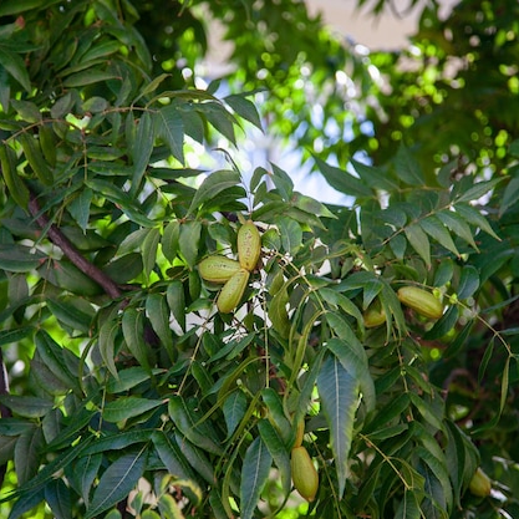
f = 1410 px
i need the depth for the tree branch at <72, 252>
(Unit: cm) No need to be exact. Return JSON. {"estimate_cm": 140}
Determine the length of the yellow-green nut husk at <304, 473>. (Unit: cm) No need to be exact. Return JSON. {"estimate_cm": 5}
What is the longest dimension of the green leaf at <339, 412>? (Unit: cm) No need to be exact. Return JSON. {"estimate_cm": 11}
